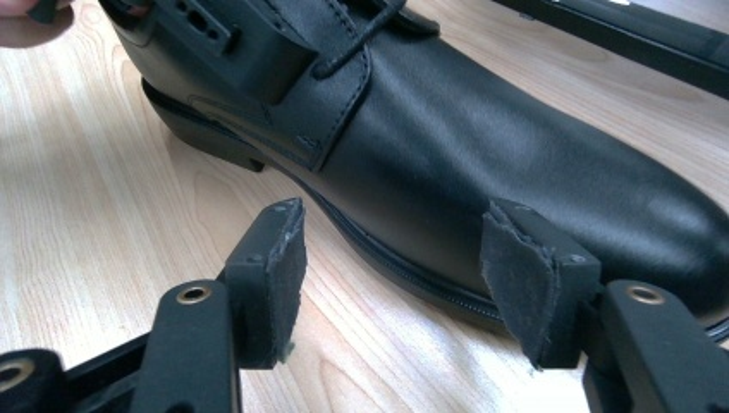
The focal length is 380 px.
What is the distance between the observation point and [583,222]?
0.093m

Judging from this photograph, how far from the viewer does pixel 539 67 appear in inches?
8.55

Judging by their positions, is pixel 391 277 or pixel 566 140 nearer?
pixel 566 140

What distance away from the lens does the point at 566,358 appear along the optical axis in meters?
0.071

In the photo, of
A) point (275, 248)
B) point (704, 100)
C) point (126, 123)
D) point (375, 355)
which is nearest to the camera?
point (275, 248)

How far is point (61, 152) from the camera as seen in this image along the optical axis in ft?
0.782

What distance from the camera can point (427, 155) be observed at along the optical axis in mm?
102

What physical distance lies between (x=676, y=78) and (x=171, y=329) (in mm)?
256

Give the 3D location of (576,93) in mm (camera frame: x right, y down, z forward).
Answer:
(116, -61, 202)

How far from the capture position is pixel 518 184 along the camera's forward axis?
0.320 feet

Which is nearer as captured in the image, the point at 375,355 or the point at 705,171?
the point at 375,355

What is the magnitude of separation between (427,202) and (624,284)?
5.5 centimetres

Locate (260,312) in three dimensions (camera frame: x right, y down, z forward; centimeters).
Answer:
(-1.9, 2.0, 6.9)

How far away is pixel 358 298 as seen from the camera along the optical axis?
15.8 cm

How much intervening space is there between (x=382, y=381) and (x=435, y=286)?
0.133ft

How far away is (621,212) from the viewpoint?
0.094 metres

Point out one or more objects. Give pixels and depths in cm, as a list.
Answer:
- shoe (480, 147): 10.1 cm

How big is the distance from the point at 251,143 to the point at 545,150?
123mm
